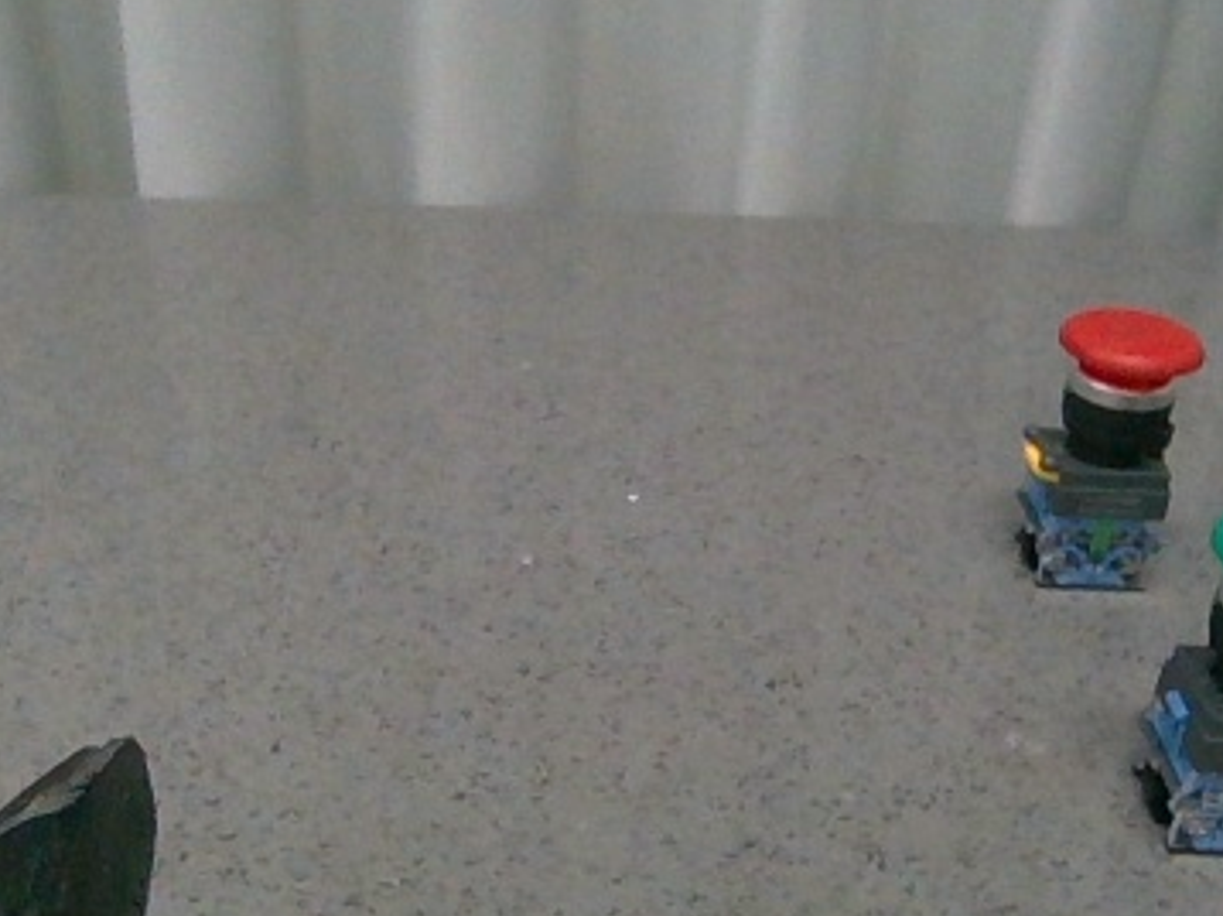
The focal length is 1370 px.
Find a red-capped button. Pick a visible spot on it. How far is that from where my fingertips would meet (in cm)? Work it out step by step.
Where the fingertips would meet: at (685, 772), depth: about 10.2 cm
Red-capped button: at (1125, 346), depth: about 37.0 cm
Forward = object depth - fingertip depth = 37.0 - 10.2 = 26.8 cm
Right of the fingertips: about 14.3 cm
Down from the fingertips: about -5.9 cm
Straight-line distance = sqrt(forward^2 + right^2 + down^2) = sqrt(26.8^2 + 14.3^2 + (-5.9)^2) = 30.9 cm
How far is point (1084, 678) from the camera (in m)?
0.363
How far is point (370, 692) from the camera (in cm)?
35.2
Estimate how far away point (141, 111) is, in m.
0.672
